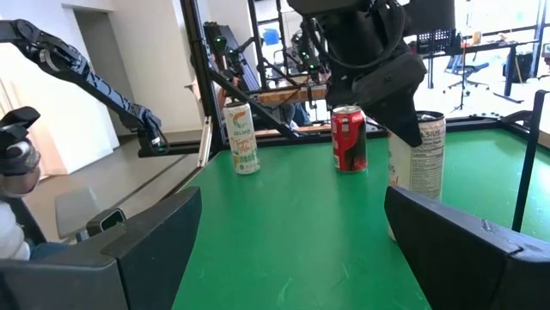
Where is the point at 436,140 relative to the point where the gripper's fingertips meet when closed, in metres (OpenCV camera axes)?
(0.152, -0.033, 0.169)

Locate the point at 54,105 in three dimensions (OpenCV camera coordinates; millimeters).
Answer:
(-2597, -590, 3274)

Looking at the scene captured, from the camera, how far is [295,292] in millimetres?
304

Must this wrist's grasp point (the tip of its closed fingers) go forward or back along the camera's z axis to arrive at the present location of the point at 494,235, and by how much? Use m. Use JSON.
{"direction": "back", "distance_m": 0.043}

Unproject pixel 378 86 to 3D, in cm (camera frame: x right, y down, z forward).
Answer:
(8.8, -5.8, 23.5)

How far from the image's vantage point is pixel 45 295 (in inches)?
1.65

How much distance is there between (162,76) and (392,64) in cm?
441.1

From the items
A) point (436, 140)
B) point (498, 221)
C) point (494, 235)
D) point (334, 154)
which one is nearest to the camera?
point (494, 235)

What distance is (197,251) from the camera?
1.313 feet

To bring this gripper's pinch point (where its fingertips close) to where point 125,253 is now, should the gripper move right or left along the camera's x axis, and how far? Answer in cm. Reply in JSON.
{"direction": "left", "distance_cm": 4.3}

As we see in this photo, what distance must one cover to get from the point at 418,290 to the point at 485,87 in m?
4.22

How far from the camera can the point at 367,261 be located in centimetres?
33.2

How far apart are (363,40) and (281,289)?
0.886 ft

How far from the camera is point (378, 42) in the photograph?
0.830 feet

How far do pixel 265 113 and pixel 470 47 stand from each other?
143.72 inches

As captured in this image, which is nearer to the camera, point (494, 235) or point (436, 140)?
point (494, 235)

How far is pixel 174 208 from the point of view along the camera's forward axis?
0.278 feet

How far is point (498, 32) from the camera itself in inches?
127.98

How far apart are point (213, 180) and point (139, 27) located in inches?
165.92

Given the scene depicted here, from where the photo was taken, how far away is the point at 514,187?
0.43 metres

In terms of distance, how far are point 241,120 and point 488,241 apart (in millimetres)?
559

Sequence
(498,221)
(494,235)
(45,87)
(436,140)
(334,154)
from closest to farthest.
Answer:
1. (494,235)
2. (436,140)
3. (498,221)
4. (334,154)
5. (45,87)

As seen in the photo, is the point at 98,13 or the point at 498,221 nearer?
the point at 498,221

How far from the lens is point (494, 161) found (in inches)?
20.39

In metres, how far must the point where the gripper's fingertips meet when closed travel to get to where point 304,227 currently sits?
0.32

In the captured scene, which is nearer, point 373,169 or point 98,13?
point 373,169

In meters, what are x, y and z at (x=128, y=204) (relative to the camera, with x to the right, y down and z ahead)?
(-1.241, 0.418, 2.372)
